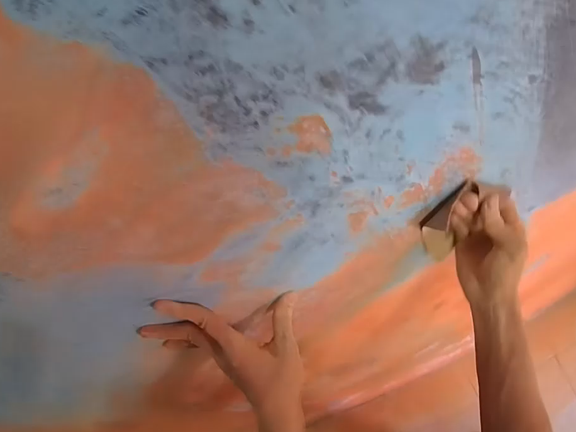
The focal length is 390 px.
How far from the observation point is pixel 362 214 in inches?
12.04

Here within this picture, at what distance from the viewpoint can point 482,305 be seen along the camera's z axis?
33.1cm

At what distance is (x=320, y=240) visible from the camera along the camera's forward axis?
12.54 inches

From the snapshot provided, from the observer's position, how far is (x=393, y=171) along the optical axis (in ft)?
0.898

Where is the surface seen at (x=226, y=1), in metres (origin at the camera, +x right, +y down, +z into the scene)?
(-0.033, -0.092, 0.150)

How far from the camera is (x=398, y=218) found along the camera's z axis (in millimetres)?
322

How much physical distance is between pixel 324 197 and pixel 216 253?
92 mm

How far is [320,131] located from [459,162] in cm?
13.0

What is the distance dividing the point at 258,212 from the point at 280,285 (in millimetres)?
112

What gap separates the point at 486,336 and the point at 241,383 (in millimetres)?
238

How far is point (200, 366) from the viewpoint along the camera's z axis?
17.99 inches

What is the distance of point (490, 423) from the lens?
11.60 inches

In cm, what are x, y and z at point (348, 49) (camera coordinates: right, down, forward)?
(2.7, -8.6, 18.5)

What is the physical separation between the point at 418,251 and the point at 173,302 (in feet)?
0.818

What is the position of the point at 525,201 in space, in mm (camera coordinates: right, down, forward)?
(255, -19, 363)

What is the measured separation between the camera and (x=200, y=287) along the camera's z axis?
0.320m

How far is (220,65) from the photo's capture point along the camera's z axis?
0.175 m
